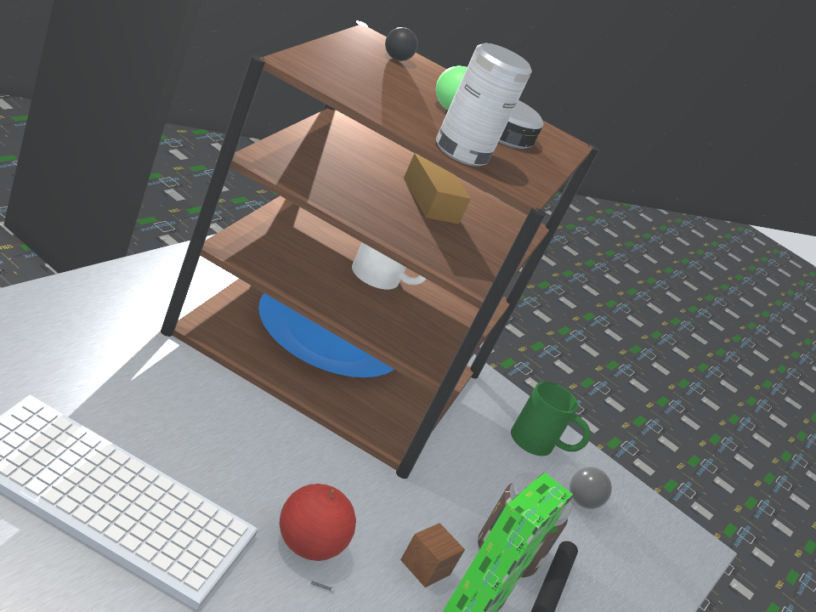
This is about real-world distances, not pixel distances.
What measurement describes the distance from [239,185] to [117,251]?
3.352 ft

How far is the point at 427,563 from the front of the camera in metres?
1.177

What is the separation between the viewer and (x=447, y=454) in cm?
140.6

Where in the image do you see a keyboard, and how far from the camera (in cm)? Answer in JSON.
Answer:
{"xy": [117, 502], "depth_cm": 108.9}

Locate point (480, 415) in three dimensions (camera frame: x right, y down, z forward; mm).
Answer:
(105, 158, 1513)

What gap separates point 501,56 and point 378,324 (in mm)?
384

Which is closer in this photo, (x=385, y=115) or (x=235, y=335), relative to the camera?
(x=385, y=115)

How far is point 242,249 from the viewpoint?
53.38 inches

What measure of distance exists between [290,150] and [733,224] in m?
4.451

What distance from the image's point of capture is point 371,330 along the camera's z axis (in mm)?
1316

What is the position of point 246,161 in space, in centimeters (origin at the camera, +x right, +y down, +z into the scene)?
(-19.5, -17.6, 126.8)

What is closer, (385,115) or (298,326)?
(385,115)

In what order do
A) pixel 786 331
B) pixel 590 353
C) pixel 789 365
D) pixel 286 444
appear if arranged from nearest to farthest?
pixel 286 444
pixel 590 353
pixel 789 365
pixel 786 331

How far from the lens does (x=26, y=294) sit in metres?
1.339

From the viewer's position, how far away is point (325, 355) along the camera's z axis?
146.0 centimetres

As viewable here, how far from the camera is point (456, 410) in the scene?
149.9 centimetres

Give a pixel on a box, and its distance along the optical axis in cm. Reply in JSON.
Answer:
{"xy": [510, 546], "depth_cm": 107.2}

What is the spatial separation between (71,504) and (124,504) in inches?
2.12

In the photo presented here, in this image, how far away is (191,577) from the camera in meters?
1.046
